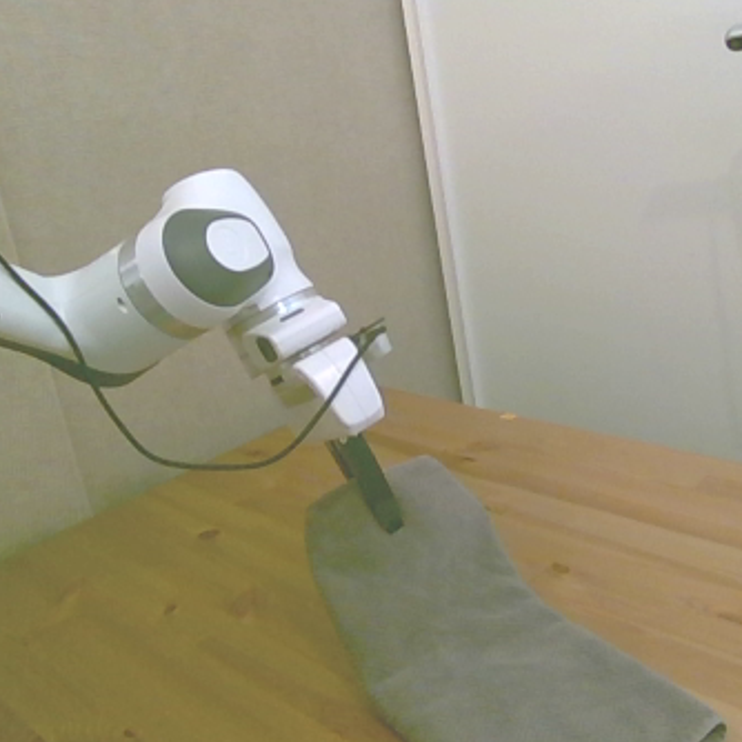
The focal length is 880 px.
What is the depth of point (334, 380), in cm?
69.3
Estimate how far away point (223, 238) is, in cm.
67.6
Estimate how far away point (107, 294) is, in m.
0.665
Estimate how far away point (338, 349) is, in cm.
70.4
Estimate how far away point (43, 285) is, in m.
0.671
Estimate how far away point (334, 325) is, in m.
0.713
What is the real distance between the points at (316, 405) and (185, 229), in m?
0.183
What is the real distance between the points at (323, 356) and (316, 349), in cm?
1.0
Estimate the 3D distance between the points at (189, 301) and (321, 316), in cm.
10.5
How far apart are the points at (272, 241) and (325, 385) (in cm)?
14.6
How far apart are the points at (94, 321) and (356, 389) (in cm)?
20.6
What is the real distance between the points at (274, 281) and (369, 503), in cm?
21.4
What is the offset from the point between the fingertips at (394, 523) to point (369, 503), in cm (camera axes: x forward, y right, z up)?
-1.0, -2.0, 2.1
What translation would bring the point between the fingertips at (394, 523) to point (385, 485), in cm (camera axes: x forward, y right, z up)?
-0.9, -0.7, 3.6
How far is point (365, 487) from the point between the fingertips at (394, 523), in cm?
4.7
